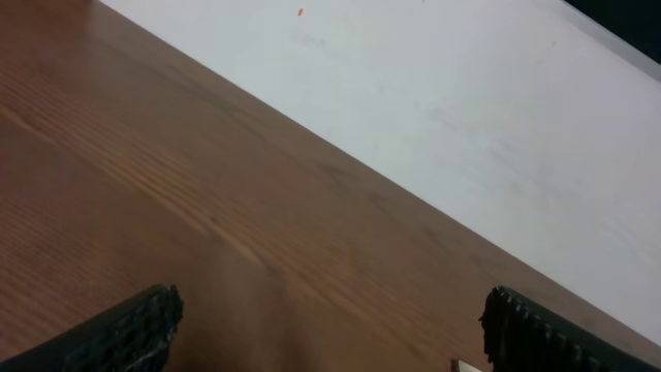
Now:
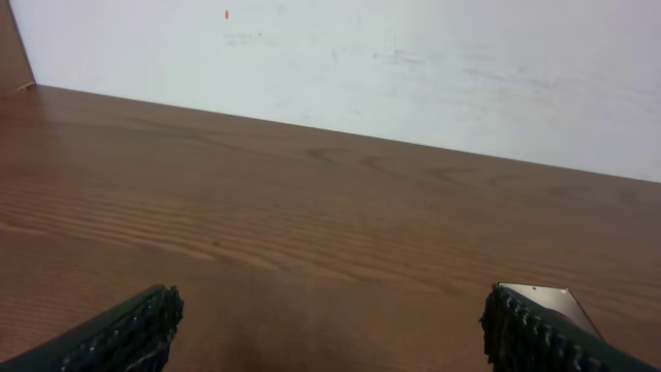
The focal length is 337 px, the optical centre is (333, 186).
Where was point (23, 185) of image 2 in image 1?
[48, 87]
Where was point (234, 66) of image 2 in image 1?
[286, 60]
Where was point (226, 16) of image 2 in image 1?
[299, 13]
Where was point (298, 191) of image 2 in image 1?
[303, 200]
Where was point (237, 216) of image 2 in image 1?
[240, 200]
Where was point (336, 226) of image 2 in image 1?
[327, 247]
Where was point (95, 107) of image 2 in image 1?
[140, 42]
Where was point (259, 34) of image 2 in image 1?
[322, 42]
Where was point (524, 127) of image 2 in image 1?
[520, 223]
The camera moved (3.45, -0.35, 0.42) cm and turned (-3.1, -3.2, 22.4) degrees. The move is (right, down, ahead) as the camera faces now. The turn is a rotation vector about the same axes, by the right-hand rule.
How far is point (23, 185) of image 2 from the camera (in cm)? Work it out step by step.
Same point in image 1: (48, 87)
Lens distortion: small
With the camera's turn undone = (48, 87) rotated by (3.1, 3.2, -22.4) degrees = (58, 181)
Disparity in x = 58 − 23 = 35 px
Pixels from centre = 58 − 333 = -275 px
Depth = (focal length × move right − pixels from centre × move ahead) ÷ disparity = (337 × 3.45 − (-275) × 0.42) ÷ 35 = (1162.65 − (-115.5)) ÷ 35 = 1278.15 ÷ 35 = 36.5 cm
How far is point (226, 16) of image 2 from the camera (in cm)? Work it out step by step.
Same point in image 1: (299, 13)
Lens distortion: small
With the camera's turn undone = (299, 13) rotated by (3.1, 3.2, -22.4) degrees = (249, 15)
Disparity in x = 249 − 226 = 23 px
Pixels from centre = 249 − 333 = -84 px
Depth = (focal length × move right − pixels from centre × move ahead) ÷ disparity = (337 × 3.45 − (-84) × 0.42) ÷ 23 = (1162.65 − (-35.28)) ÷ 23 = 1197.93 ÷ 23 = 52.1 cm
